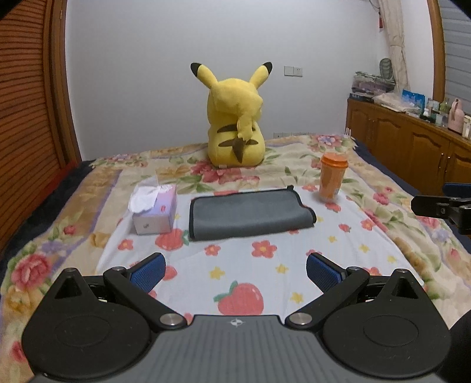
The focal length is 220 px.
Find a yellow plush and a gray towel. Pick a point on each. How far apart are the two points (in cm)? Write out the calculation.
Yellow plush: pixel (235, 118), depth ~ 77.5 cm
Gray towel: pixel (250, 214), depth ~ 54.4 cm
Difference in the image plane ~ 34.7 cm
Depth difference = 77.5 - 54.4 = 23.1 cm
Distance = sqrt(difference in the image plane**2 + depth difference**2) = sqrt(34.7**2 + 23.1**2) = 41.7 cm
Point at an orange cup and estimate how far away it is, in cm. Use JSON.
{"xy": [333, 178], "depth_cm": 56.4}
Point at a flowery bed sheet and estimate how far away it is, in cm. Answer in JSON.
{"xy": [265, 265], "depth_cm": 41.4}
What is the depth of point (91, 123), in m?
1.513
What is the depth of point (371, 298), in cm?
8.4
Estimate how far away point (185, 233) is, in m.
0.500
